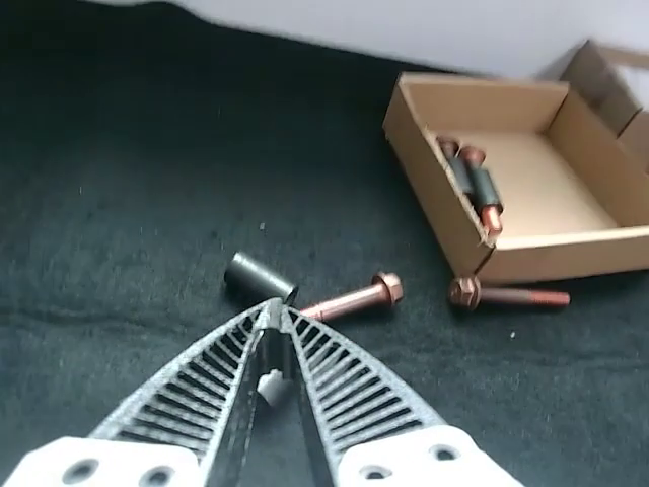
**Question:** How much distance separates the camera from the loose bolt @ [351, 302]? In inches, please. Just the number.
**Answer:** 9.5

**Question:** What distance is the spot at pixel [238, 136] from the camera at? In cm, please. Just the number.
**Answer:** 31.4

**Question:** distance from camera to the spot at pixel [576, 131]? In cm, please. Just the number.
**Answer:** 38.6

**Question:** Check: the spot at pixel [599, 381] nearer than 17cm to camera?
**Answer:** no

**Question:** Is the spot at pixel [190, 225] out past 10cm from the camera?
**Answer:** yes

